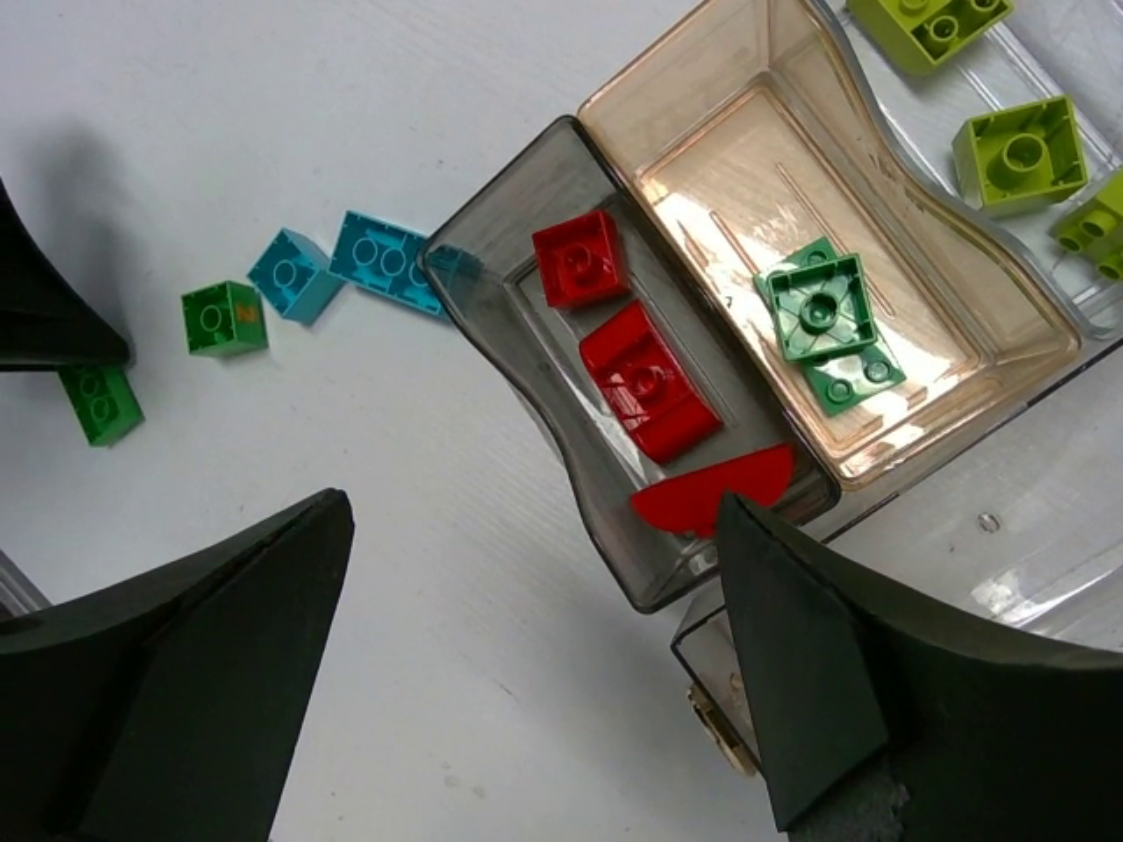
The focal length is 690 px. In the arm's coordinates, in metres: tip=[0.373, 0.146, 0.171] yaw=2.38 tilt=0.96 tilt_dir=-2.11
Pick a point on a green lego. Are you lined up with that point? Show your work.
Green lego: at (1020, 156)
Going straight down, the gripper lands at: (641, 486)
Error right in the image ≈ 0.135 m
Error up in the image ≈ 0.119 m
Image right, in the arm's axes = (cos(yaw), sin(yaw)) = (cos(2.38), sin(2.38)) = (-0.724, 0.690)
Image up, in the arm's axes = (-sin(yaw), cos(yaw)) = (-0.690, -0.724)
Move = error right × image right + error up × image up = 0.135 × (-0.724, 0.690) + 0.119 × (-0.690, -0.724) = (-0.180, 0.007) m
Goal = tip + move = (0.373, 0.146) + (-0.180, 0.007) = (0.193, 0.153) m
Length of the move = √((-0.180)² + 0.007²) = 0.180 m
Lined up (within 0.02 m)? 0.180 ≥ 0.02, so no
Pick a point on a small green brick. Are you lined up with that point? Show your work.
Small green brick: at (223, 320)
Going straight down, the gripper lands at: (641, 486)
Error right in the image ≈ -0.216 m
Error up in the image ≈ 0.080 m
Image right, in the arm's axes = (cos(yaw), sin(yaw)) = (cos(2.38), sin(2.38)) = (-0.724, 0.690)
Image up, in the arm's axes = (-sin(yaw), cos(yaw)) = (-0.690, -0.724)
Move = error right × image right + error up × image up = -0.216 × (-0.724, 0.690) + 0.080 × (-0.690, -0.724) = (0.101, -0.207) m
Goal = tip + move = (0.373, 0.146) + (0.101, -0.207) = (0.474, -0.061) m
Length of the move = √(0.101² + (-0.207)²) = 0.230 m
Lined up (within 0.02 m)? 0.230 ≥ 0.02, so no
